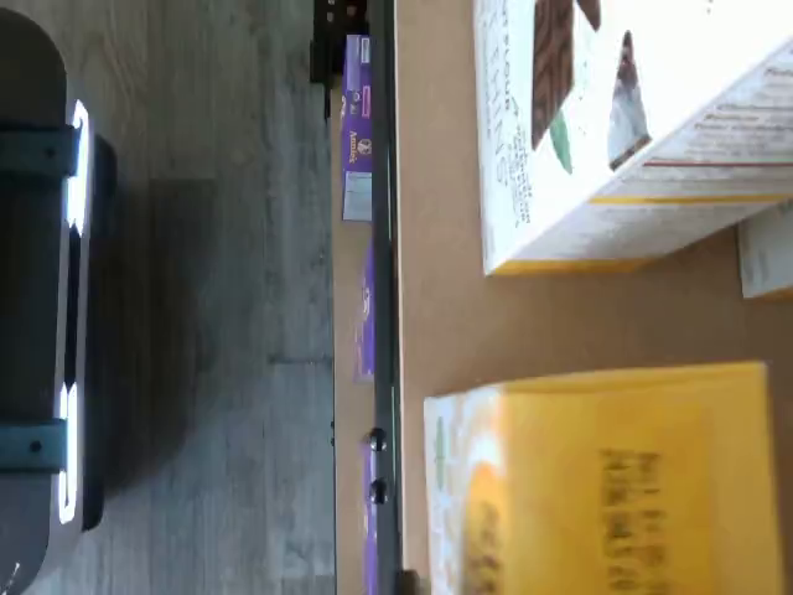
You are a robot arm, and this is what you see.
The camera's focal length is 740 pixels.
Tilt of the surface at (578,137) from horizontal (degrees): 90°
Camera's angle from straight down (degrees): 10°
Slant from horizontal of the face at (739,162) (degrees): 89°
